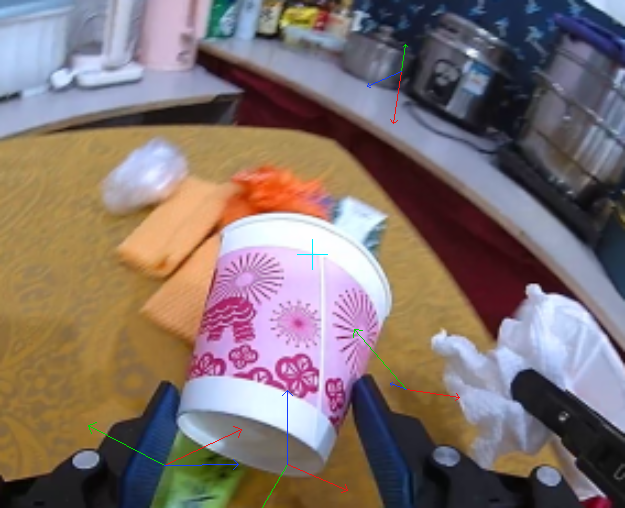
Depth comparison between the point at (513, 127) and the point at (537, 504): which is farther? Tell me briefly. Probably the point at (513, 127).
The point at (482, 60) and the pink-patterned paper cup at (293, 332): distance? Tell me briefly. Roughly 868 mm in a straight line.
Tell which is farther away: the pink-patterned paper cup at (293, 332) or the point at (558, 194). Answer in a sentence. The point at (558, 194) is further away.
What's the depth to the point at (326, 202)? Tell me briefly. Depth: 332 mm.
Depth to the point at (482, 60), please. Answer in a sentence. I'd say 710 mm.
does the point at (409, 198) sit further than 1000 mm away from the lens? No
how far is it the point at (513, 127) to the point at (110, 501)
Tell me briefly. Estimated: 1189 mm.
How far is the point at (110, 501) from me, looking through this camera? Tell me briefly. About 56 mm.
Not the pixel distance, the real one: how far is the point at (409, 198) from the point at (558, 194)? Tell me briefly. Best guess: 313 mm.
